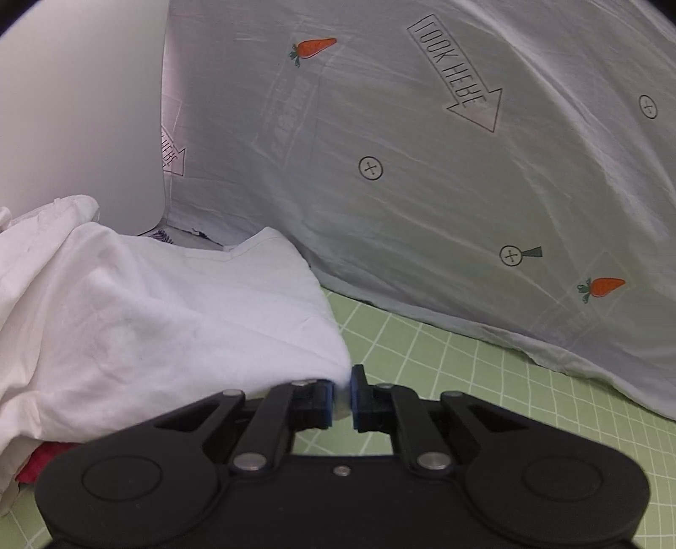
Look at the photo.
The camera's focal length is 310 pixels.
> What's the depth to the point at x=605, y=209 in metres? Answer in JSON.
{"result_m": 0.251}
> Is the point at x=115, y=469 at a shallower depth than the point at x=585, y=335? Answer in JSON.
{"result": true}
> Is the point at x=393, y=187 less than 0.2 metres out from the lens? Answer in JSON.
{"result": false}
> What's the camera depth reading for the point at x=334, y=240 in metres? Answer in JSON.
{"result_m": 0.402}
> How far off is the point at x=393, y=187 from the point at x=348, y=281 in metres? Answer in JSON.
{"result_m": 0.138}
> Is the distance from the camera to the point at x=177, y=416 greater than the distance to the point at x=348, y=281? Answer in JSON.
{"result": false}
